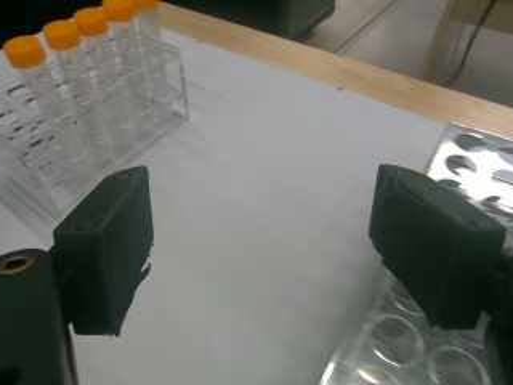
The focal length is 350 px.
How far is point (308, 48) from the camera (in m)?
0.476
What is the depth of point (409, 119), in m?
0.340
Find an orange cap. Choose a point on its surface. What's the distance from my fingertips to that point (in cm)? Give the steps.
Where the fingertips would meet: at (264, 212), depth ≈ 11.2 cm
Orange cap: at (23, 50), depth ≈ 20.1 cm
Forward = object depth - fingertip depth = 20.1 - 11.2 = 8.9 cm
Right of the fingertips ≈ -13.3 cm
Down from the fingertips ≈ -8.9 cm
Total distance = √(forward² + right² + down²) = √(8.9² + (-13.3)² + (-8.9)²) = 18.3 cm
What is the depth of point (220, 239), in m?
0.256
